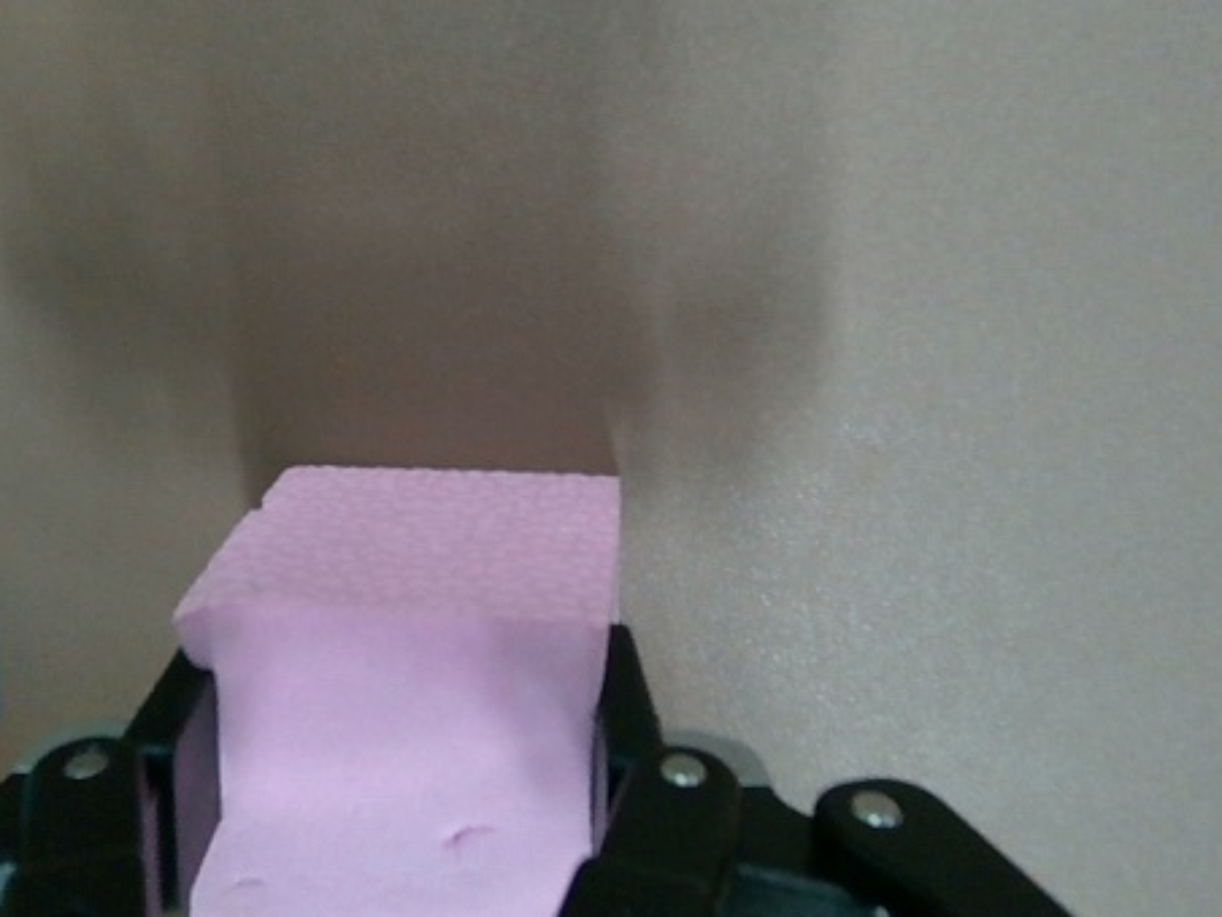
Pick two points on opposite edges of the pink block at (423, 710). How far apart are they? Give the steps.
Physical span: about 4.8 cm
Edge pixels: (220, 710), (593, 710)
Span in pixels = 593 - 220 = 373 px
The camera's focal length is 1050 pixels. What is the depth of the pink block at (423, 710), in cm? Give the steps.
Distance = focal length * physical span / span in pixels = 1050 * 4.8 / 373 = 13.5 cm
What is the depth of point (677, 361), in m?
0.178
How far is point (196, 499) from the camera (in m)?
0.198
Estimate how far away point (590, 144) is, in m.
0.174
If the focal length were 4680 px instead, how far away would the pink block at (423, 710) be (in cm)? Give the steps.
Distance = focal length * physical span / span in pixels = 4680 * 4.8 / 373 = 60.2 cm
